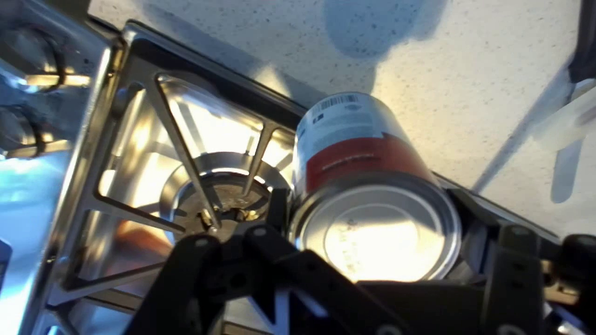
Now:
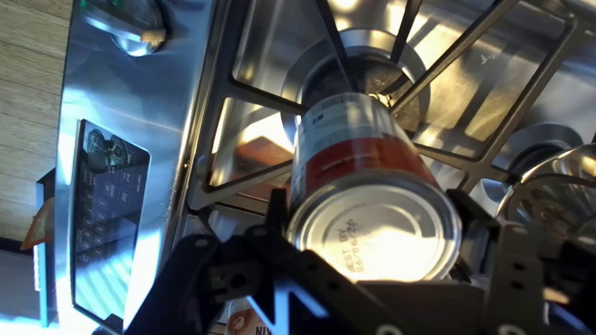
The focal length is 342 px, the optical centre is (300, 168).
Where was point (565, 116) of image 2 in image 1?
hidden
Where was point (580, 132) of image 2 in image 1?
hidden
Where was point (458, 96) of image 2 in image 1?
hidden
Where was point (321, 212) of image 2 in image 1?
moved
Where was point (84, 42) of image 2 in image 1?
out of view
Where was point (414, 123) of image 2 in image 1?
hidden
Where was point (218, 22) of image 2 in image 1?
[89, 145]
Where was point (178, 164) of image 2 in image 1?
[40, 260]
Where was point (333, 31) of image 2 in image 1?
[191, 166]
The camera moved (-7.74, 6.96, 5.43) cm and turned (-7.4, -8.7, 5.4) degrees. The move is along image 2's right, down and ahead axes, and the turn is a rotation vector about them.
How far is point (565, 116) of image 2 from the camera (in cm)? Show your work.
Match in image 1: hidden, so can't triangulate
Depth by eye: about 37.3 cm
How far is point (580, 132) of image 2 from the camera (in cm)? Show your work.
Match in image 1: hidden, so can't triangulate
Depth by eye: about 38.2 cm
